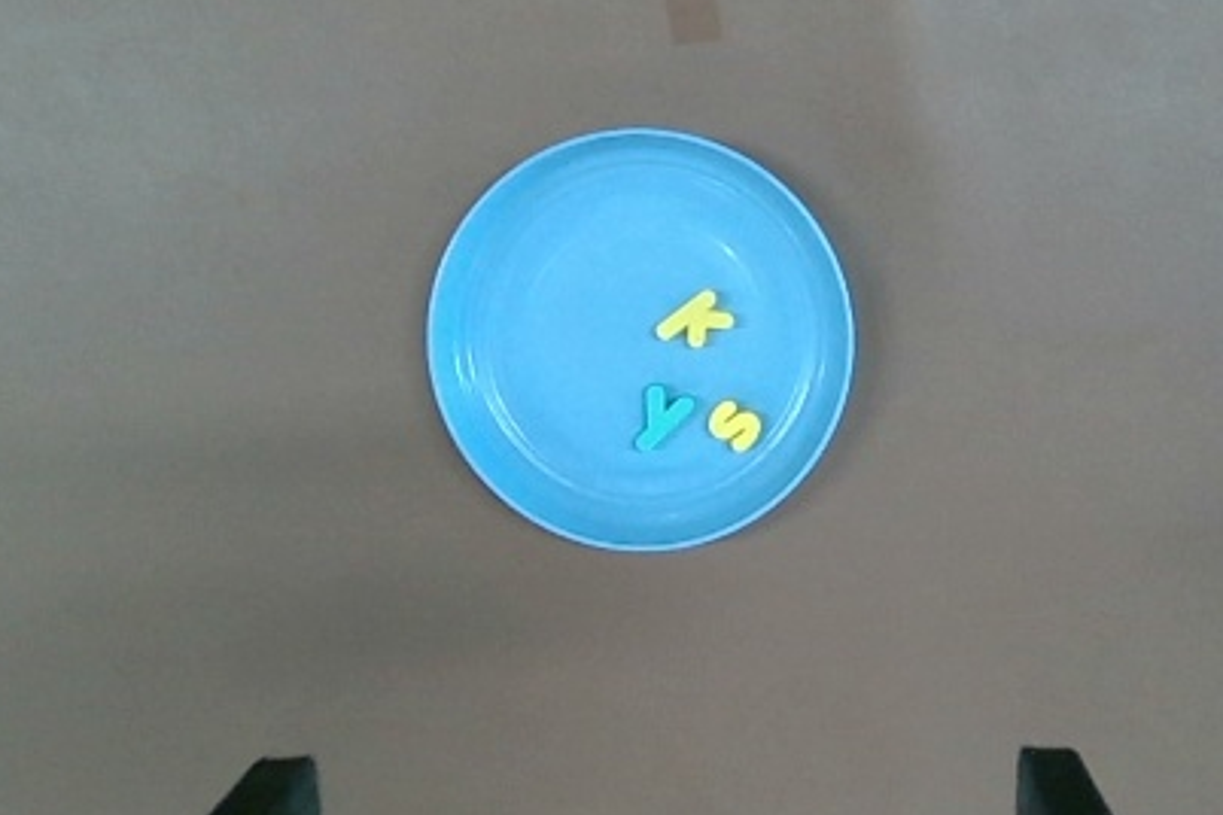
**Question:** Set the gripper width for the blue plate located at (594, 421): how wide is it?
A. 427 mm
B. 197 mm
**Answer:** B

